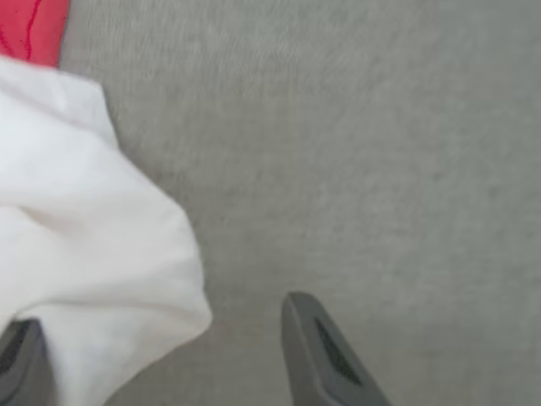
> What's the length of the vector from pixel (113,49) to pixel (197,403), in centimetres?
11.4 cm.
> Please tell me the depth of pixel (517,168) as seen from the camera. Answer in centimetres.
19.2 cm.
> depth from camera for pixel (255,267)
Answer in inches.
6.6 in.
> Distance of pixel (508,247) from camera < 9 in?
Yep.
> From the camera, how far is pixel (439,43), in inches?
7.8 in.
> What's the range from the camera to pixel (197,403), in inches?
6.2 in.
